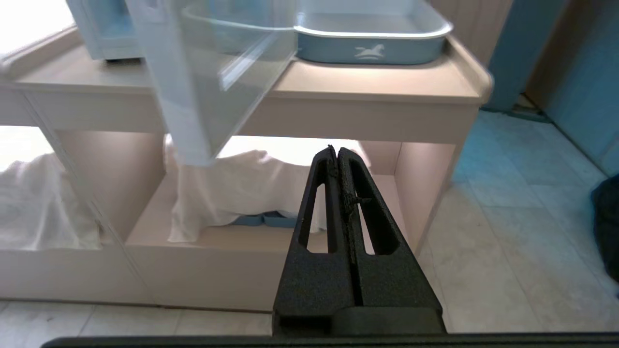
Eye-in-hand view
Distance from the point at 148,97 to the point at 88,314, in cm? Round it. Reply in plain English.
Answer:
Between the point at 88,314 and the point at 148,97, the distance is 98 centimeters.
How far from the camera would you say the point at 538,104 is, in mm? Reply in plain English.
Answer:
The point at 538,104 appears at a camera distance of 2149 millimeters.
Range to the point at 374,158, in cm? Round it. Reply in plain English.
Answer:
The point at 374,158 has a depth from the camera of 109 centimeters.
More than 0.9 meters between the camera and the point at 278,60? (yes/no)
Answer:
No.
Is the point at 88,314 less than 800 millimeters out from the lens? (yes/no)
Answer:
No.
